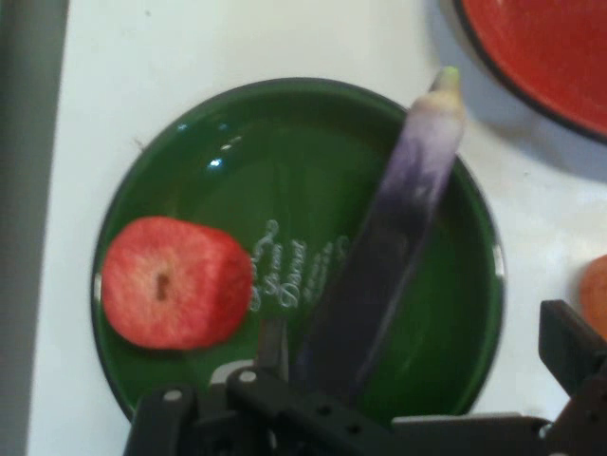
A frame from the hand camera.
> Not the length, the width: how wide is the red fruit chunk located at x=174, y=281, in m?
0.077 metres
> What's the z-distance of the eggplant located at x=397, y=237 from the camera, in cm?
26.8 centimetres
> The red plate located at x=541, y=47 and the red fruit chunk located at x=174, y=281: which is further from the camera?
the red plate
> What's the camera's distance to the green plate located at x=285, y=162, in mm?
337 millimetres
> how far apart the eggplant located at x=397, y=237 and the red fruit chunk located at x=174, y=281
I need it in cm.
10.8 centimetres
